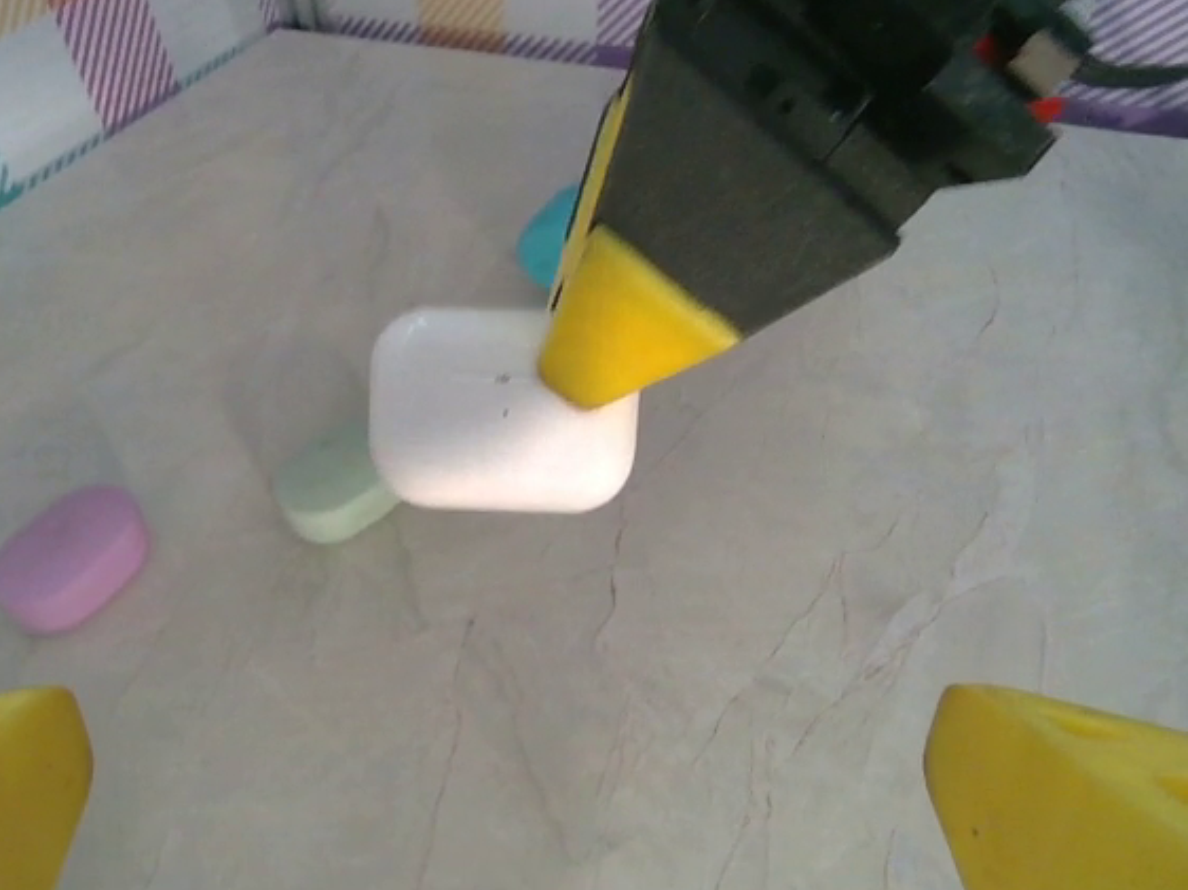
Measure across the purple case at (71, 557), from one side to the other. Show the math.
True span ≈ 4.4 cm
Edges: (38, 514), (107, 603)
Span in pixels = √((107 − 38)² + (603 − 514)²) = 113 px
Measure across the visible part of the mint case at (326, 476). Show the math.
True span ≈ 4.0 cm
Edges: (311, 445), (355, 534)
Span in pixels = √((355 − 311)² + (534 − 445)²) = 99 px
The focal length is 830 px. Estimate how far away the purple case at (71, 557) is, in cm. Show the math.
Depth = focal length × true span ÷ span in pixels = 830 × 4.4 ÷ 113 = 32.3 cm
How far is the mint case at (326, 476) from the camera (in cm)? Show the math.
Depth = focal length × true span ÷ span in pixels = 830 × 4.0 ÷ 99 = 33.5 cm
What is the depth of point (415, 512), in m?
0.342
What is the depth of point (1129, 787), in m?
0.067
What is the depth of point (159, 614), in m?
0.314
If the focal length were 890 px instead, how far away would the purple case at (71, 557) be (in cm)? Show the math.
Depth = focal length × true span ÷ span in pixels = 890 × 4.4 ÷ 113 = 34.7 cm
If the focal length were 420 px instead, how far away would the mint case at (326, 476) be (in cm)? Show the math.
Depth = focal length × true span ÷ span in pixels = 420 × 4.0 ÷ 99 = 17.0 cm
